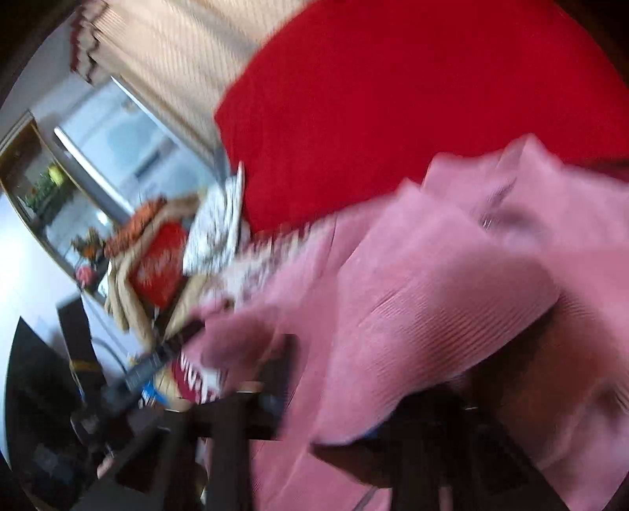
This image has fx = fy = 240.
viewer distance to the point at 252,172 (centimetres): 65.5
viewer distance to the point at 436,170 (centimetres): 24.2
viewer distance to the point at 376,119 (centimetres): 33.3
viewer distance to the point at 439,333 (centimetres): 7.2
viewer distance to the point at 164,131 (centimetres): 91.4
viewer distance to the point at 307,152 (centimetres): 46.8
